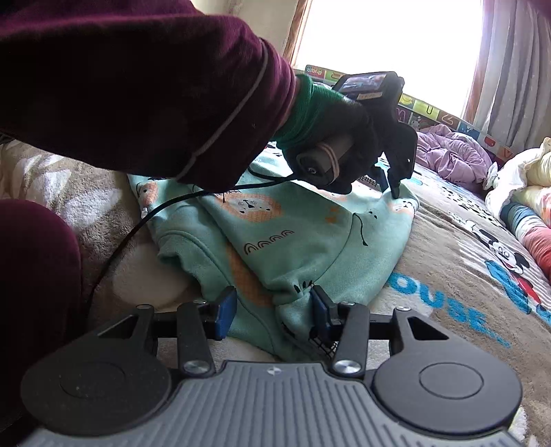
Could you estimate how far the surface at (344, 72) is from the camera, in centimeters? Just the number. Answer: 159.0
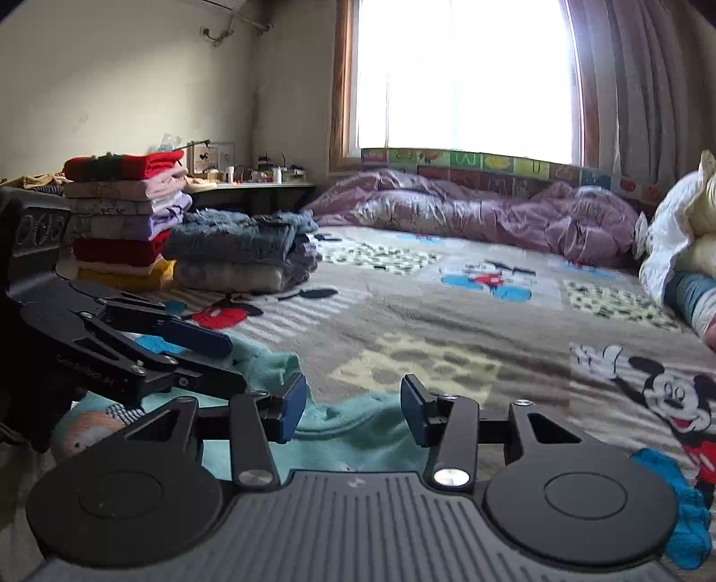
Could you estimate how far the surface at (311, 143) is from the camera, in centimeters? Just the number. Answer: 192.7
